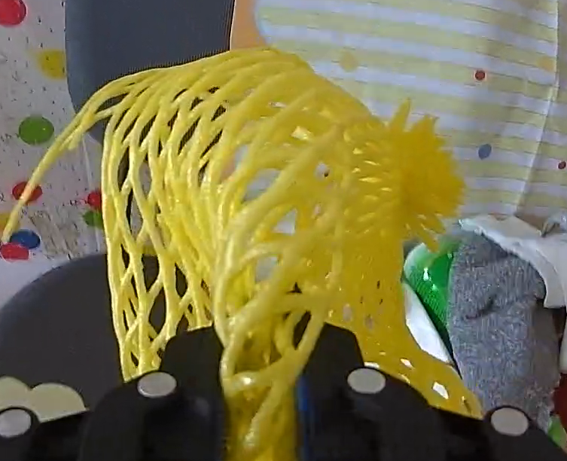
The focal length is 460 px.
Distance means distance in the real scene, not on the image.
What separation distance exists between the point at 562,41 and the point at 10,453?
1.531 ft

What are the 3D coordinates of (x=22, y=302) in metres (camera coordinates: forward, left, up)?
(0.358, 0.226, -0.068)

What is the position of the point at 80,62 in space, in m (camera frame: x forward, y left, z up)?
(0.378, 0.187, 0.152)

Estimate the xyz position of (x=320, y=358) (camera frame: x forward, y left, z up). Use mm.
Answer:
(90, -7, -26)

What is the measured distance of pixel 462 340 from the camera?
29.6 centimetres

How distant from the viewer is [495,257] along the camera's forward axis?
33.0 centimetres

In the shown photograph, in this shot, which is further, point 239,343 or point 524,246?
point 524,246

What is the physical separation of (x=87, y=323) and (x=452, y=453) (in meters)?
0.346

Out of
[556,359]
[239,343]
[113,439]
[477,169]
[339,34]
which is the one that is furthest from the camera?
[477,169]

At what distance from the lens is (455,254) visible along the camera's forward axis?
0.362 m

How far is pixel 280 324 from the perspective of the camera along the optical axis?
0.092 m

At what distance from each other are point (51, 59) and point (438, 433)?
1.883 feet

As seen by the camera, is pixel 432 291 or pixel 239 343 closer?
pixel 239 343

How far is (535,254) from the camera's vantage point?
0.306 metres

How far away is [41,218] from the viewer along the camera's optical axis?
628 millimetres

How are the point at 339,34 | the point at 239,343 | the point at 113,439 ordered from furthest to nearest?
the point at 339,34
the point at 239,343
the point at 113,439

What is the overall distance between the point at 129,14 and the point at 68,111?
0.746ft

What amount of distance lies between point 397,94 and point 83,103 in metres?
0.287

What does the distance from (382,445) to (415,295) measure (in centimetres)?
32.2

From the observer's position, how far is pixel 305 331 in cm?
9.4

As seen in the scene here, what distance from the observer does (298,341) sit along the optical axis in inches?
3.67

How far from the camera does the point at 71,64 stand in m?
0.381

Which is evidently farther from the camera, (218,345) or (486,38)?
(486,38)
